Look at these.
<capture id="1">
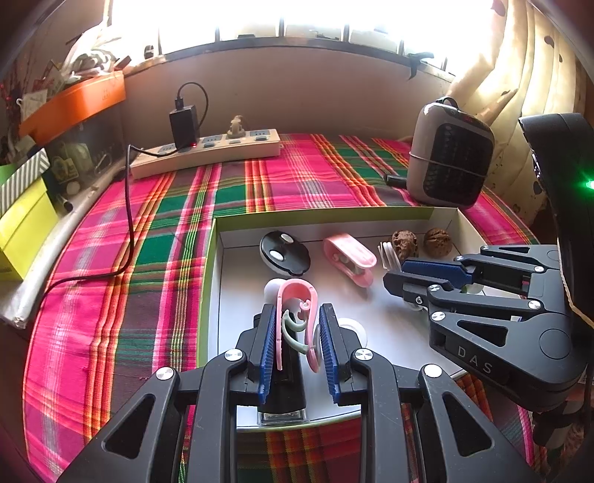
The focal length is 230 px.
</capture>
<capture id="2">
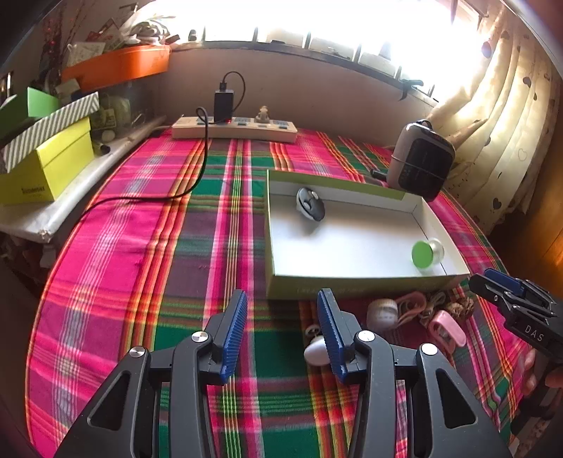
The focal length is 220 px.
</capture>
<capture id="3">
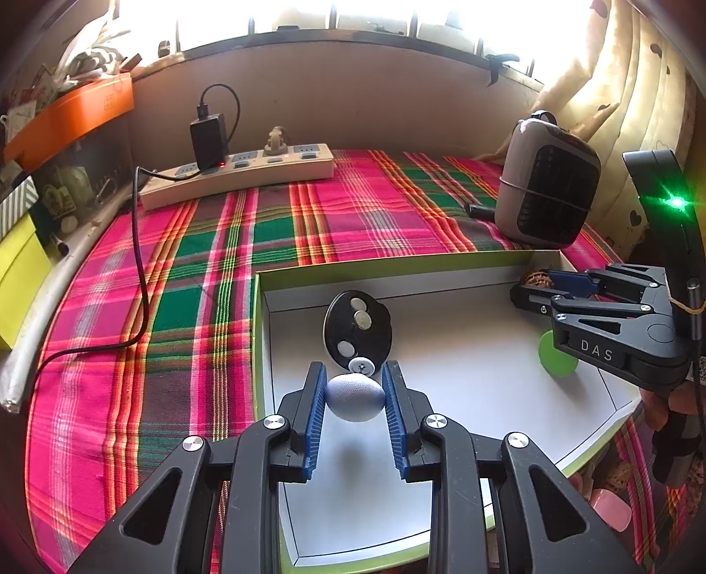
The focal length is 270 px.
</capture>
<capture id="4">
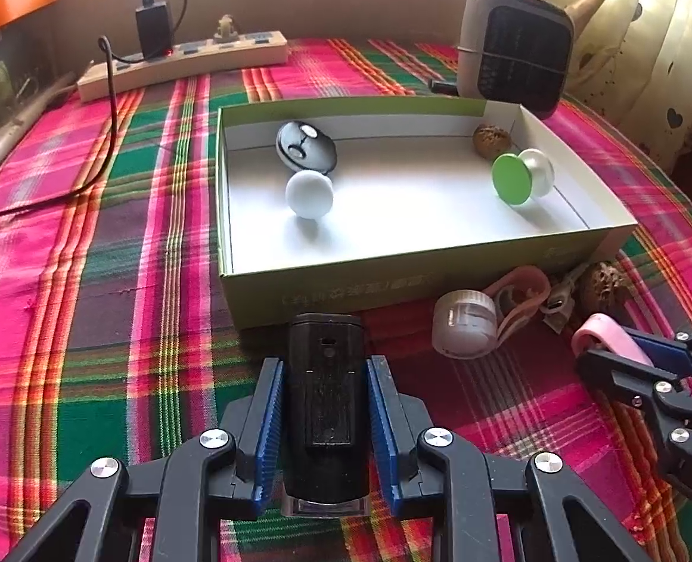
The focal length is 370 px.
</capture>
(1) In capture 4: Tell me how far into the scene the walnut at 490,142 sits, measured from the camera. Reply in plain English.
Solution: Roughly 9.4 in from the viewpoint.
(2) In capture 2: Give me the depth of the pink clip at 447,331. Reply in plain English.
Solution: Somewhere near 5.7 in.
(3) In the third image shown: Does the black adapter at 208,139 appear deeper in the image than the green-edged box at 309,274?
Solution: yep
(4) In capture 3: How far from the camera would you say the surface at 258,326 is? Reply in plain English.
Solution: About 4.9 in from the camera.
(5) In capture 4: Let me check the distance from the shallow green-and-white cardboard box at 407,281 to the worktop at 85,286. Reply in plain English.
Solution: My estimate is 6.3 in.
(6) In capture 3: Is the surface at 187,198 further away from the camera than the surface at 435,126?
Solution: nope
